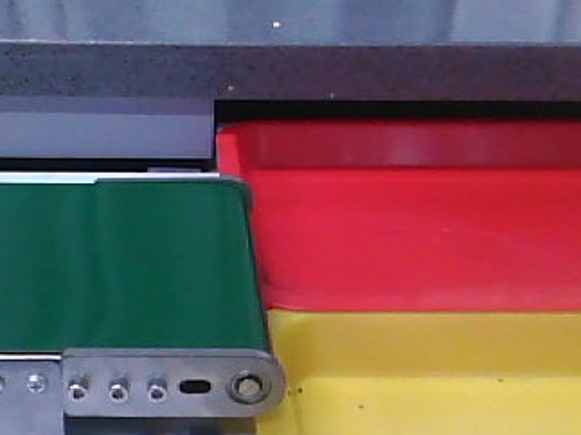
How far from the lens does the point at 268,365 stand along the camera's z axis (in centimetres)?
31.9

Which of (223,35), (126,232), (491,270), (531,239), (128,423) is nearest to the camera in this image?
(128,423)

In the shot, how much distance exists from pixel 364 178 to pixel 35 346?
355 millimetres

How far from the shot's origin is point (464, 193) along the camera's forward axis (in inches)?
24.28

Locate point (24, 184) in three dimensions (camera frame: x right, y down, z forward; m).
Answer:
(-0.134, -0.017, 0.438)

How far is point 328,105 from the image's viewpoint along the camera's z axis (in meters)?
0.637

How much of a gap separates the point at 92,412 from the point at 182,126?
34.2 centimetres

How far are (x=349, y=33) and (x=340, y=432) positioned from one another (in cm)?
32.4

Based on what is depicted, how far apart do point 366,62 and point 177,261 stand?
272mm

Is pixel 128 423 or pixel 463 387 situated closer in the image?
pixel 128 423

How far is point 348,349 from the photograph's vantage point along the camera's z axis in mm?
418

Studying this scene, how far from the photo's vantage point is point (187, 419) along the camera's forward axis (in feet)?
1.120

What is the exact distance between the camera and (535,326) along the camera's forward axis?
0.427 meters

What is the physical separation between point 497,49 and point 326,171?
135mm

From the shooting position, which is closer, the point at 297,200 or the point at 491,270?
the point at 491,270

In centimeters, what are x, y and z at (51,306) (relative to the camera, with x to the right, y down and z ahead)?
(-9.3, 3.5, 33.8)

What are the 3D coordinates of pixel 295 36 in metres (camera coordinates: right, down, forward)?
(0.003, -0.121, 0.609)

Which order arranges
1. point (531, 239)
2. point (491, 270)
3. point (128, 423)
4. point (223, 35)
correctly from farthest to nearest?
point (223, 35) → point (531, 239) → point (491, 270) → point (128, 423)

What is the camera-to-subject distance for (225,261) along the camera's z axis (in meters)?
0.380

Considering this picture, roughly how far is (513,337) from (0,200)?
0.251 meters

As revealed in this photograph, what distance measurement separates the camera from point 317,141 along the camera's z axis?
2.076ft

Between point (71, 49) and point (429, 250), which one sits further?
point (71, 49)

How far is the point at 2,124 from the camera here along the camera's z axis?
24.08 inches
